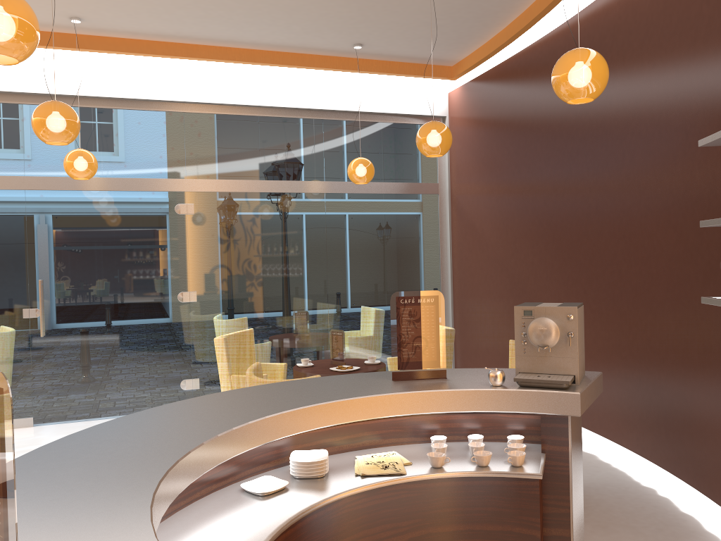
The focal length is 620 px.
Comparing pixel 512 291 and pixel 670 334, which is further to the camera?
pixel 512 291

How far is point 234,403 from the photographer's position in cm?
253

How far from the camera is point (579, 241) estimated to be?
561 centimetres

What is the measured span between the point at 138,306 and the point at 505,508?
17.9ft

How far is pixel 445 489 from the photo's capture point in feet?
8.11

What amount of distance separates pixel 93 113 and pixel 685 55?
225 inches

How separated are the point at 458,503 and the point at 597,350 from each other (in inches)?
132

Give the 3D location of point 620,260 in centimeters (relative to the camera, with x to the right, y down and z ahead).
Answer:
(209, -8, 500)

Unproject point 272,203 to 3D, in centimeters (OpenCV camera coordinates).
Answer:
(-105, -79, 743)

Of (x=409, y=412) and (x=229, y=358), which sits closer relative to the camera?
(x=409, y=412)

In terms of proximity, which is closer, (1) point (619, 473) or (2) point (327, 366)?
(1) point (619, 473)

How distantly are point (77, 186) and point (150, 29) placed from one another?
1.84m

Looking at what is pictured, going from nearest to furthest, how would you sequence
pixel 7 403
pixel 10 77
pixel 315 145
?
pixel 7 403, pixel 10 77, pixel 315 145

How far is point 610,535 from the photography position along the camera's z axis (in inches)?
145

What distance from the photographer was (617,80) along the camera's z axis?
196 inches

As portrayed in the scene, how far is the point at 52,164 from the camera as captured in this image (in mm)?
6649

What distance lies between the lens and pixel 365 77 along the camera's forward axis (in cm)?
755

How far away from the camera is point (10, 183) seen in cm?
651

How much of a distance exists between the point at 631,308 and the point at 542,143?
2.05 m

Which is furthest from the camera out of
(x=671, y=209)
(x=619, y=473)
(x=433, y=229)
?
(x=433, y=229)

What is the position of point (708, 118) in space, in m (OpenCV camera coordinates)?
(2.14, -0.93, 3.83)

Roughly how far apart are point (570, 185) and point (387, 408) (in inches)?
151

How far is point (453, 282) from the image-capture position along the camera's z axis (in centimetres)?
813
